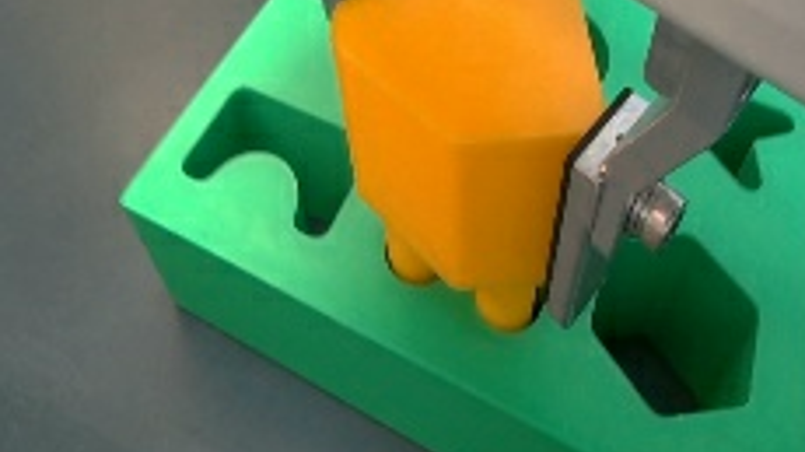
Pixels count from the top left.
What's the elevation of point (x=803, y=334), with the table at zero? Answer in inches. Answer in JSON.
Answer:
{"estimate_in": 1.9}
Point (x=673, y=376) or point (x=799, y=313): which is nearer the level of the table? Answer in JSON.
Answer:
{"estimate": "point (x=673, y=376)"}
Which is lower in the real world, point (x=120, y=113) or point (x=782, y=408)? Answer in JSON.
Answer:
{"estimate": "point (x=120, y=113)"}
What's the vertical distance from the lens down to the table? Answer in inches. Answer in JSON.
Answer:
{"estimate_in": 7.7}
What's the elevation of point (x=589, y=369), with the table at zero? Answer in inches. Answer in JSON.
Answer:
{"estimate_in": 1.9}
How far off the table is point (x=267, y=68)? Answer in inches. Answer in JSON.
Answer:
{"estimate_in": 1.9}
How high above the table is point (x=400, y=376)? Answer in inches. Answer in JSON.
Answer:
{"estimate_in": 1.5}
